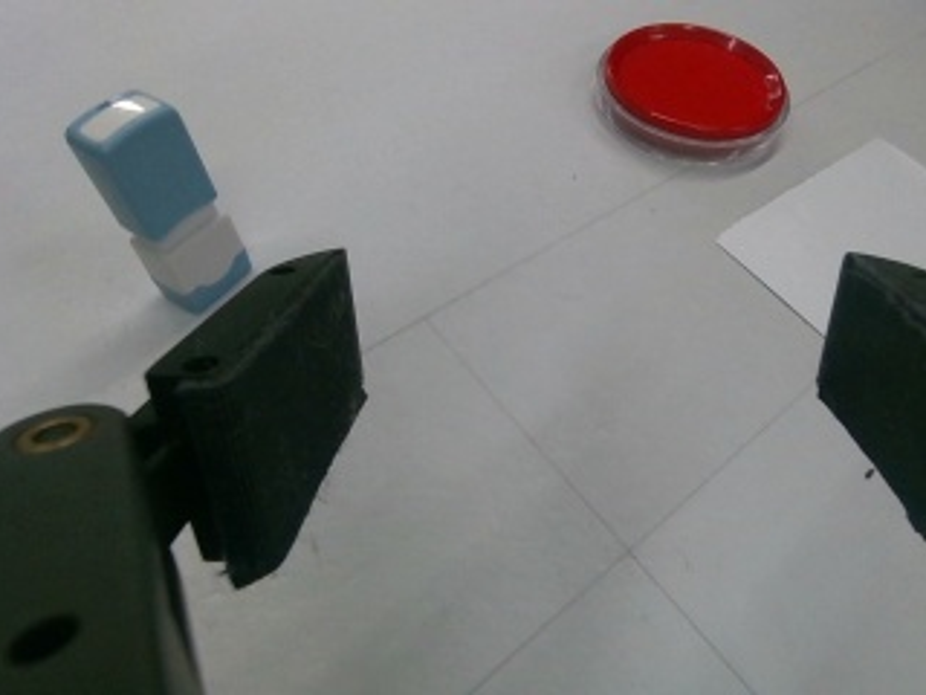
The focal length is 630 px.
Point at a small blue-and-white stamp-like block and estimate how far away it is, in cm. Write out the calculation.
Location: (128, 140)
Edge pixels: (122, 224), (206, 172)
Span in pixels = sqrt((206 - 122)^2 + (224 - 172)^2) = 99 px
Real span ≈ 2.4 cm
Depth = focal length * real span / span in pixels = 630 * 2.4 / 99 = 15.3 cm
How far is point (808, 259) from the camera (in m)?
0.22
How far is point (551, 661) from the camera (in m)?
0.14
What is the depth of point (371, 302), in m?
0.20
